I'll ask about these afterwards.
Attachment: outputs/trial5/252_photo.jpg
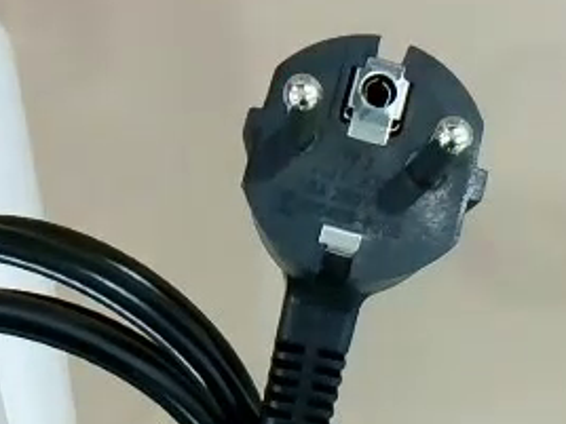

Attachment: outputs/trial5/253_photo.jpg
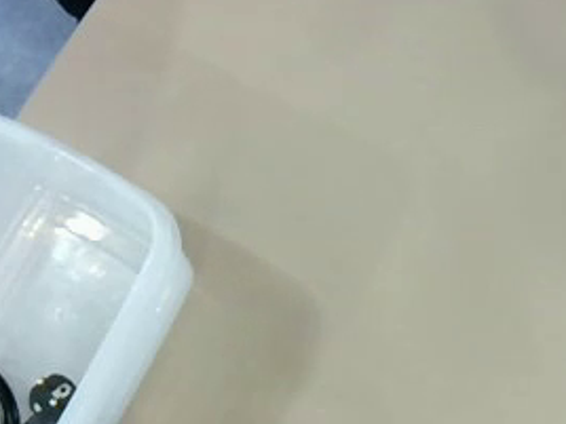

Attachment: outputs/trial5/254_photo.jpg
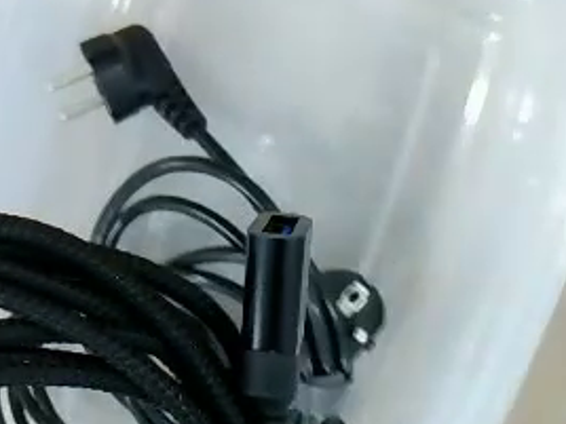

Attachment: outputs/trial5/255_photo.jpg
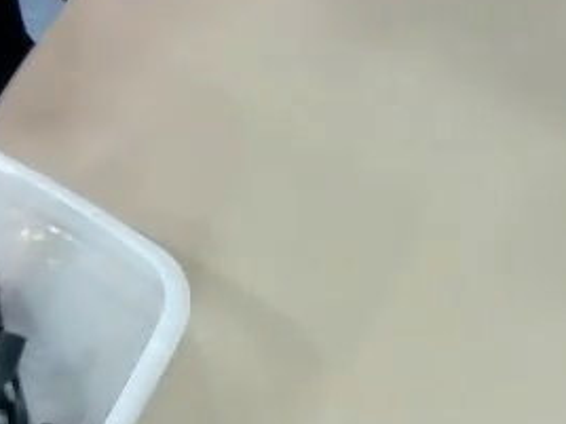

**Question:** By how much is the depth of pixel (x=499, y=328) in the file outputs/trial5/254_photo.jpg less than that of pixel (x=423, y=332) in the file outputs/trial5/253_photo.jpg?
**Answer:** 306 mm

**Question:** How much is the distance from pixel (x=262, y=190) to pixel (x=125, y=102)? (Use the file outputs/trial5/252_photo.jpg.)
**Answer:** 273 mm

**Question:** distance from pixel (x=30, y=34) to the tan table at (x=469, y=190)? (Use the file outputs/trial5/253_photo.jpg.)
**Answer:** 1550 mm

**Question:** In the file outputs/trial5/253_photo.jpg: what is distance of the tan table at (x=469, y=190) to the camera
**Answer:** 560 mm

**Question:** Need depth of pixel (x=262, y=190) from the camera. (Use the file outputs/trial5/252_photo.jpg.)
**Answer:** 115 mm

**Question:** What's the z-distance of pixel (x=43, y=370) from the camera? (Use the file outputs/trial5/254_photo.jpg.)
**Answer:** 124 mm

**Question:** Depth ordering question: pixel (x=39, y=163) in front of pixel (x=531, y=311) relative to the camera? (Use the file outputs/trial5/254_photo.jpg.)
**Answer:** no

